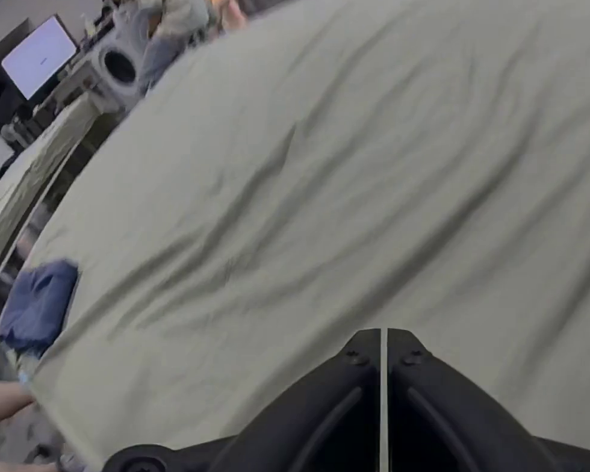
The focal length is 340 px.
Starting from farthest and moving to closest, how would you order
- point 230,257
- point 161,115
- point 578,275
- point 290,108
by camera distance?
point 161,115 > point 290,108 > point 230,257 > point 578,275

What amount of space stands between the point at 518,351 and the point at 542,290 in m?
0.04

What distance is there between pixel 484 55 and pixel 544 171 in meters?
0.21

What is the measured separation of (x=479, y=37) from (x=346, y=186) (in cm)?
28.7

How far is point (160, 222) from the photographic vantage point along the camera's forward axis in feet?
1.52

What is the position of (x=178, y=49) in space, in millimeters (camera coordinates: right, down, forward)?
(-715, -1010, 1708)

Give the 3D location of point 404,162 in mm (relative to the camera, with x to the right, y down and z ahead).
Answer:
(98, -67, 295)

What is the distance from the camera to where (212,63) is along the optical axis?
2.780 ft

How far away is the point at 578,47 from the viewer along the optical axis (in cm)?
25.2

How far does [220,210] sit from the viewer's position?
0.39m

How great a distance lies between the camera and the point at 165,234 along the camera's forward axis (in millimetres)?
434

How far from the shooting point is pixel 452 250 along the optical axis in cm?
22.4

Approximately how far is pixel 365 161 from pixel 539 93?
19.1cm

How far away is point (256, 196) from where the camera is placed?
37.3cm

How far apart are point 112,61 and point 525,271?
10.340 feet

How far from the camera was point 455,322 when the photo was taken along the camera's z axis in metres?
0.20

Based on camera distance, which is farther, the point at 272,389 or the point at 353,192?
the point at 353,192

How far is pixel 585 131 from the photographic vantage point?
0.20m

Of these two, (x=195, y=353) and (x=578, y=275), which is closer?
(x=578, y=275)

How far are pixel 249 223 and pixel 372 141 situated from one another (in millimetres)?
151

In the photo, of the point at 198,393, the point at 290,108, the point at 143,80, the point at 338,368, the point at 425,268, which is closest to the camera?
the point at 338,368

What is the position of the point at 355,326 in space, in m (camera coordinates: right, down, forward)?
(0.040, 0.064, 0.234)

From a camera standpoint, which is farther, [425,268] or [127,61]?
[127,61]
